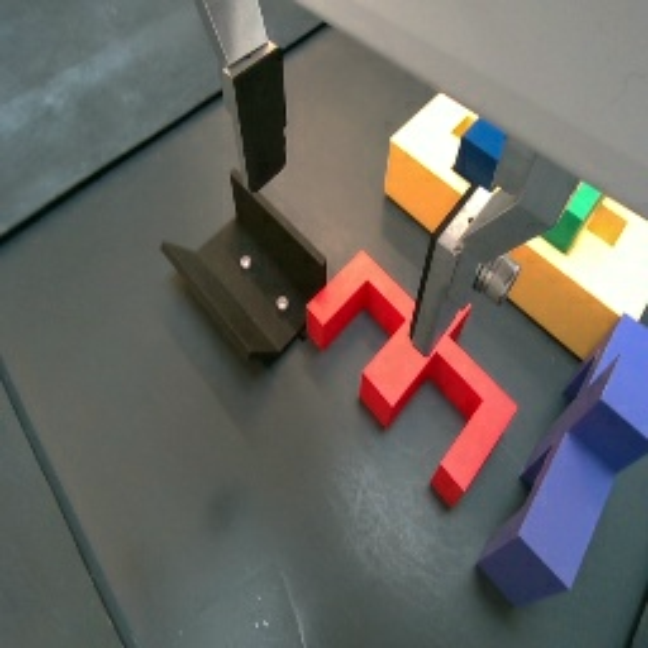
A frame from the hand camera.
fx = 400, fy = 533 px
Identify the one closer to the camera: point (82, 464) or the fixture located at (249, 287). point (82, 464)
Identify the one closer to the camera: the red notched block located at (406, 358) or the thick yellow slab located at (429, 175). red notched block
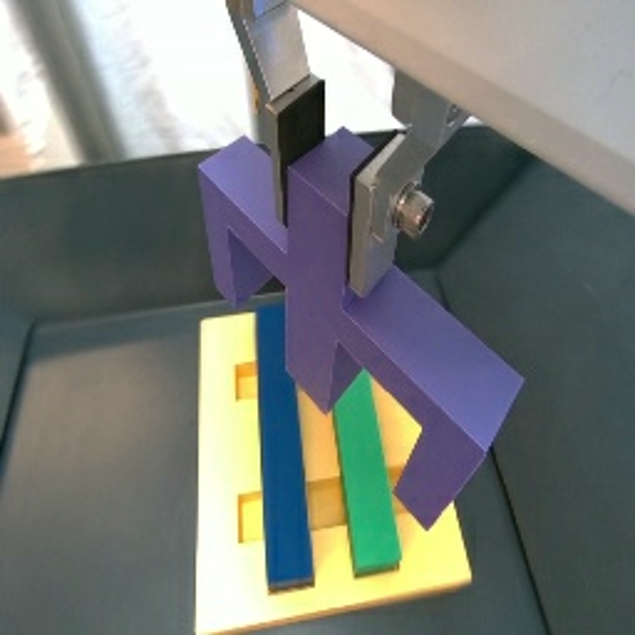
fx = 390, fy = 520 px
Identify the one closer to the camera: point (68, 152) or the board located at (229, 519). board located at (229, 519)
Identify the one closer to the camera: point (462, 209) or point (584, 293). point (584, 293)
